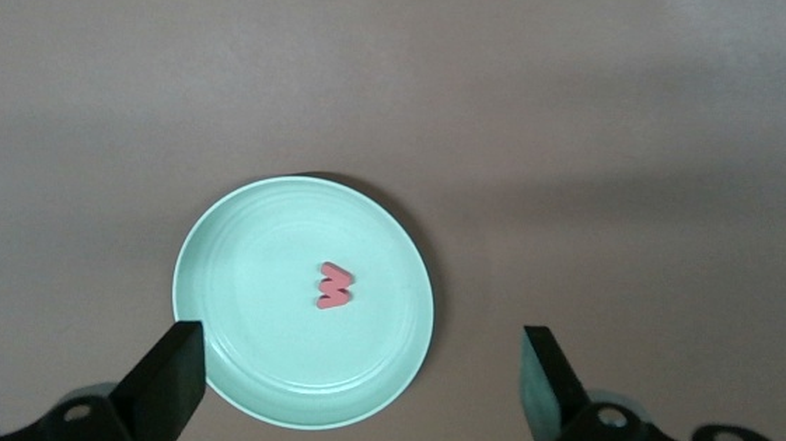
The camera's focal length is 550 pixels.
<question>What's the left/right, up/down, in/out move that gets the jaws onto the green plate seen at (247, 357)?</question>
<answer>left: 11.1 centimetres, then down: 13.0 centimetres, then forward: 25.9 centimetres</answer>
